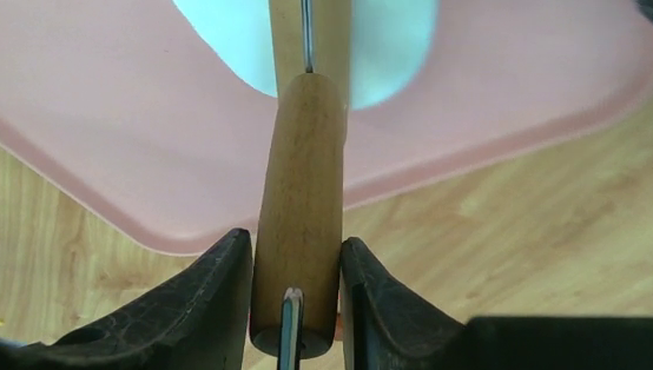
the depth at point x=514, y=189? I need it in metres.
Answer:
Roughly 0.311 metres
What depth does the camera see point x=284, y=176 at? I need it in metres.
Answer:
Roughly 0.143 metres
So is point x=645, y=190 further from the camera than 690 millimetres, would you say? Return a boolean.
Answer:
False
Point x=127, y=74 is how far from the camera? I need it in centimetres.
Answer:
Roughly 24.3 centimetres
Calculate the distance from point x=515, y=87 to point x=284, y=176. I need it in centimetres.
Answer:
Roughly 15.5 centimetres
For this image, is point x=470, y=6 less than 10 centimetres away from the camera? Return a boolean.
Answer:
False
